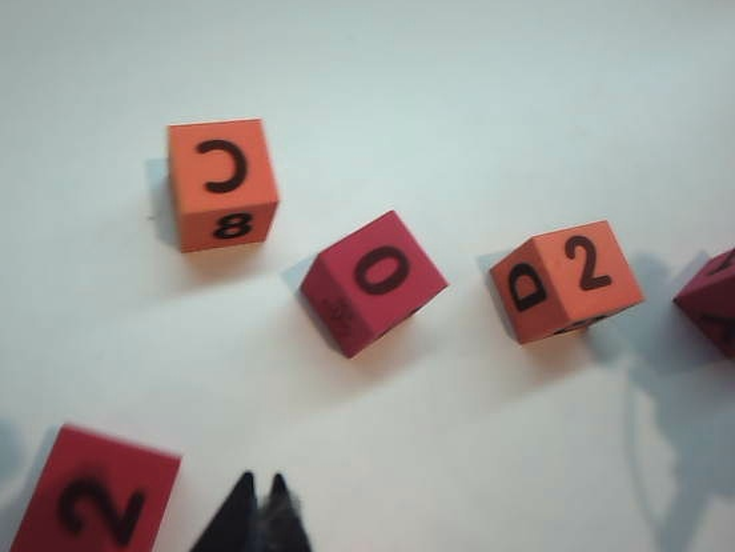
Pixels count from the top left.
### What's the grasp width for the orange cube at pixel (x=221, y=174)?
5.2 cm.

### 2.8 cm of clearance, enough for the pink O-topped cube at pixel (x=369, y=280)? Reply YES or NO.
NO.

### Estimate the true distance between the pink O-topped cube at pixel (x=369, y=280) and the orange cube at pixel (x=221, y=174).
9.3 cm.

